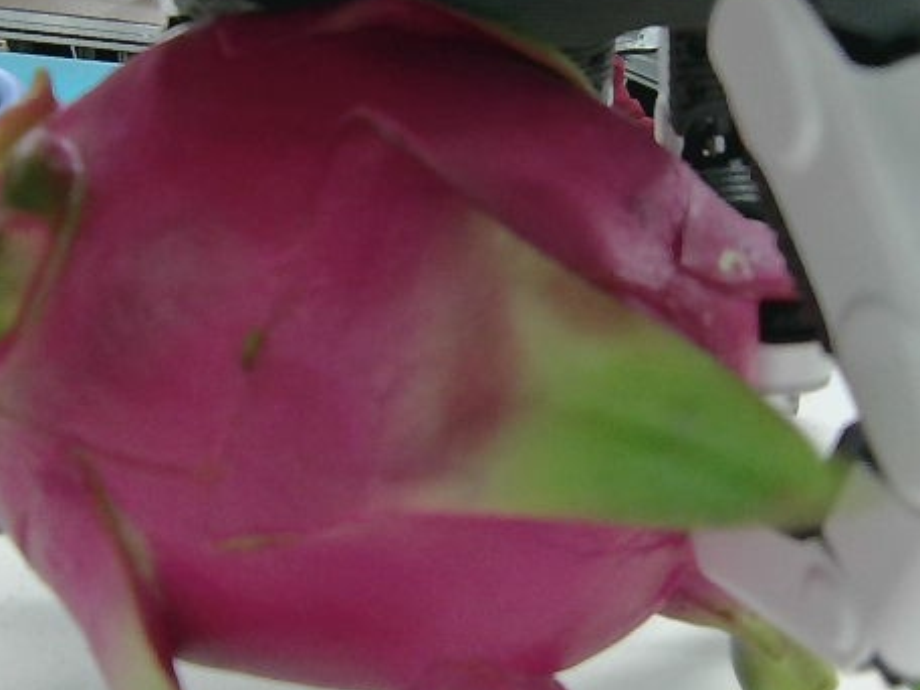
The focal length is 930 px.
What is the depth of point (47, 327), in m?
0.089
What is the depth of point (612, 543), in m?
0.098
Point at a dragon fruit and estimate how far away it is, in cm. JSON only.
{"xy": [329, 346], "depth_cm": 8.3}
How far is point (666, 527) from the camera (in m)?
0.086
